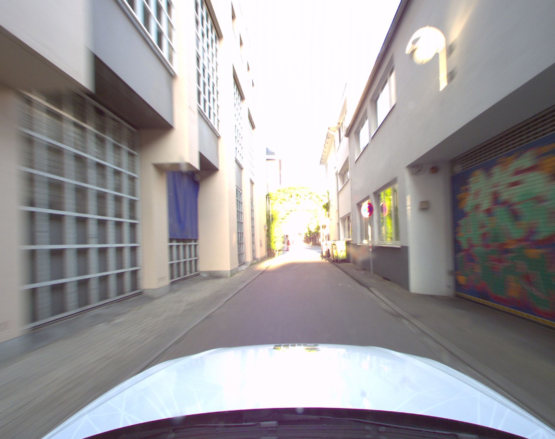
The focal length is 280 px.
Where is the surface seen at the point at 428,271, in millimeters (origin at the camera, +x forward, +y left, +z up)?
(6946, -3955, -1332)

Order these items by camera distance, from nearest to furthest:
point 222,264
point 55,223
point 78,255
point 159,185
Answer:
point 55,223 → point 78,255 → point 159,185 → point 222,264

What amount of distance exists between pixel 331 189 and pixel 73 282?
2186 centimetres

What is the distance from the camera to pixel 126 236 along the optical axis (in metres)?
7.10

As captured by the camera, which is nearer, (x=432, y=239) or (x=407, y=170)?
(x=432, y=239)

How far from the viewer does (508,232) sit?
4.87 meters

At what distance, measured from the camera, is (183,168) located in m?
8.44

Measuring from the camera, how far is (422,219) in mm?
7112

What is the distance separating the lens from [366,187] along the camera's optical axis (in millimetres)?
11778

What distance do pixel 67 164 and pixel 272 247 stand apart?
2207 centimetres

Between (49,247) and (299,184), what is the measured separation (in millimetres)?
24248

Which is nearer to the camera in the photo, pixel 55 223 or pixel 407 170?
pixel 55 223

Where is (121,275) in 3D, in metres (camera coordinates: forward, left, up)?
(6.93, 3.76, -1.36)

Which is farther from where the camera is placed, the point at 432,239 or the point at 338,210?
the point at 338,210

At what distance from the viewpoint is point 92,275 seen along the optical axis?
5.85 metres

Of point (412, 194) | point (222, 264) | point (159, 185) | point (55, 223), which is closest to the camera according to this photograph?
point (55, 223)

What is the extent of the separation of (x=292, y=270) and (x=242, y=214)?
16.5 ft

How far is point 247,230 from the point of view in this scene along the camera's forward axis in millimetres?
17277

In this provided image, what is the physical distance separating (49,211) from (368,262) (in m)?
10.6

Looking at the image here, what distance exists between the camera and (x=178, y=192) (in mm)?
10285

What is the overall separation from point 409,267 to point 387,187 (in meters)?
3.20

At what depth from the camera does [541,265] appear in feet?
13.7

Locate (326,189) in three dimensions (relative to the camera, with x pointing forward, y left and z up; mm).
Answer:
(29523, -5325, 3127)
